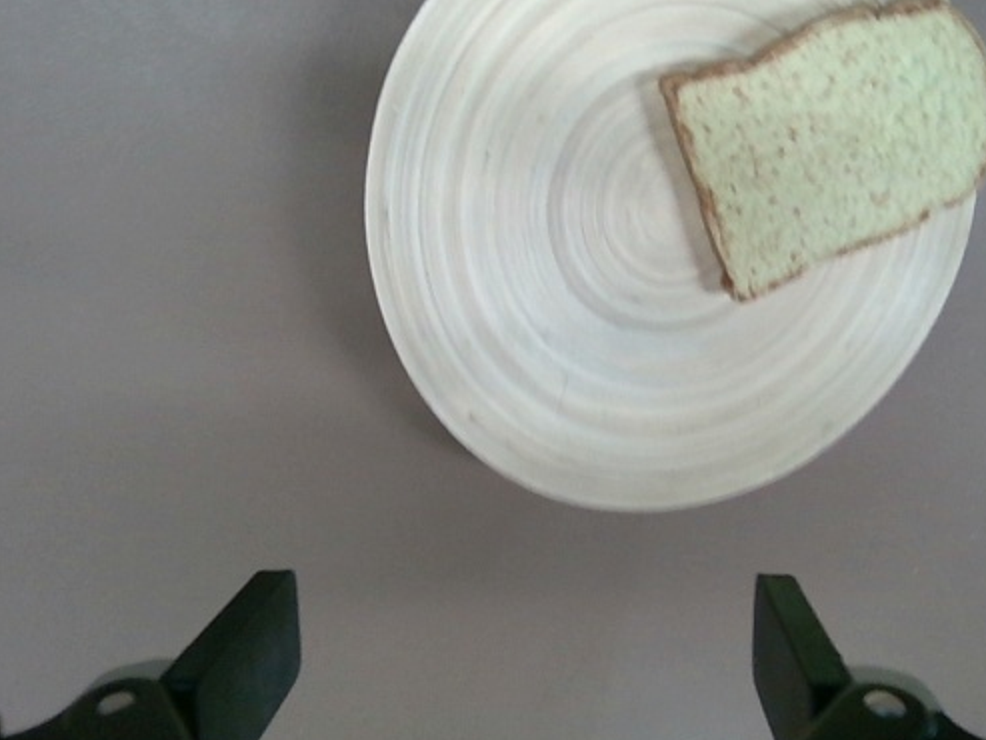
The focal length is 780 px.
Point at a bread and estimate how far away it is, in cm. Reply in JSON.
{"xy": [823, 143], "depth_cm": 36.6}
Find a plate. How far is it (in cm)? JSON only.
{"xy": [565, 327], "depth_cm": 38.7}
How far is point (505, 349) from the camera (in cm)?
37.3
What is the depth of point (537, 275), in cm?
37.4
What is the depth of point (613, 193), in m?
0.377
